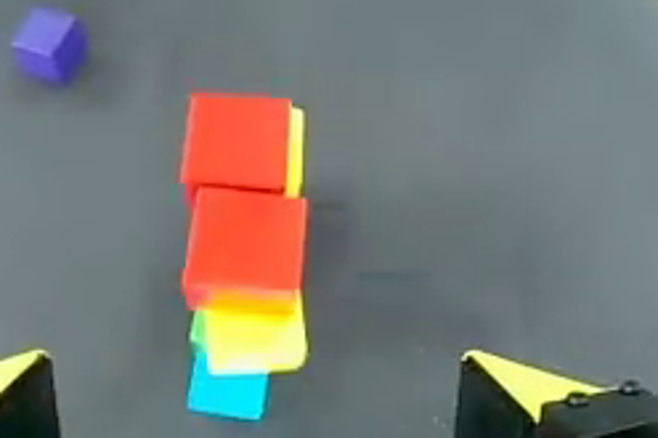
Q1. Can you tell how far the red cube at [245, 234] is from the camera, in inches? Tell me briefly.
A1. From the viewpoint of this photo, the red cube at [245, 234] is 5.9 in away.

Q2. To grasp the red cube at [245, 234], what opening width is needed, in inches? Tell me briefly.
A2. The red cube at [245, 234] is roughly 1.2 in across.

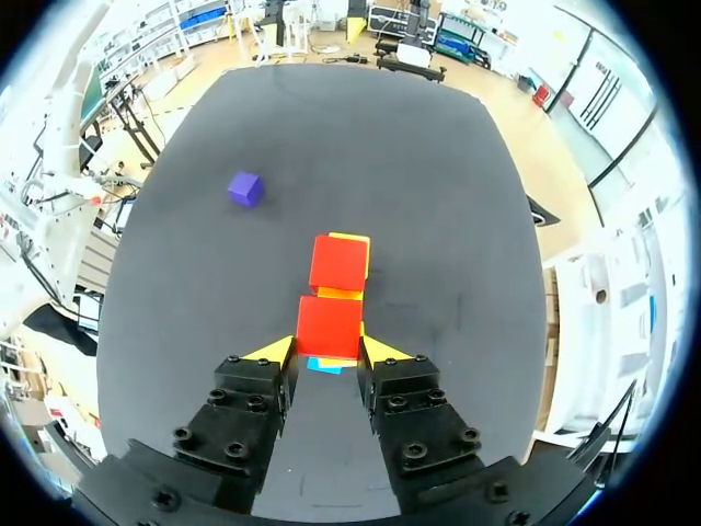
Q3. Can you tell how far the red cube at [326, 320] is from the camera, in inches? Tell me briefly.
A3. From the viewpoint of this photo, the red cube at [326, 320] is 4.3 in away.

